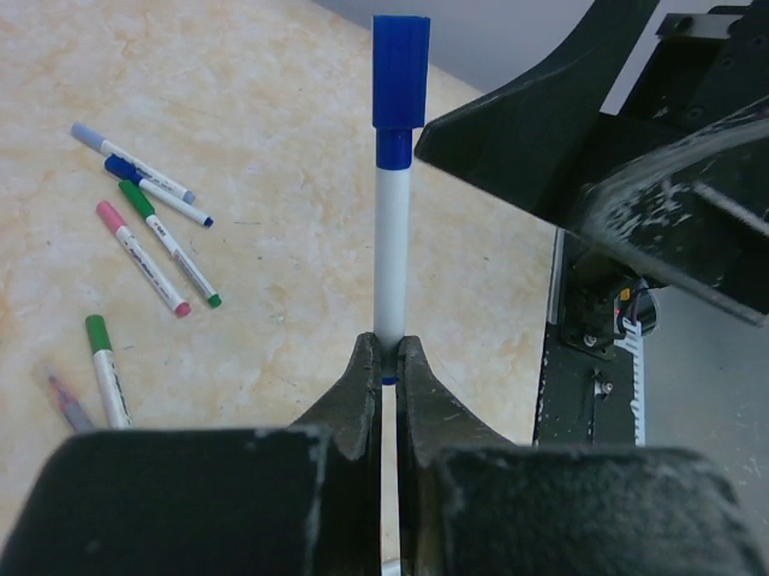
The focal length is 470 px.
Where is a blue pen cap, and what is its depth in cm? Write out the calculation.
Location: (401, 36)
Opposite edges: (374, 72), (427, 72)
Apparent size = 427 - 374 = 53 px
True size ~ 1.1 cm
Distance = focal length * true size / apparent size = 470 * 1.1 / 53 = 9.8 cm
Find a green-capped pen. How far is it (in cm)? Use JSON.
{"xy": [129, 189], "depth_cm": 40.9}
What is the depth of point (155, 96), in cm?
47.2
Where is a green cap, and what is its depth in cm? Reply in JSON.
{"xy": [94, 323], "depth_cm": 35.2}
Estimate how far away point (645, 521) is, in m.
0.031
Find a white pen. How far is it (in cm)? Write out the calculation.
Location: (89, 137)
Opposite edges: (72, 127), (193, 202)
Apparent size = sqrt((193 - 72)**2 + (202 - 127)**2) = 142 px
True size ~ 12.6 cm
Distance = focal length * true size / apparent size = 470 * 12.6 / 142 = 41.7 cm
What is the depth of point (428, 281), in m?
0.489
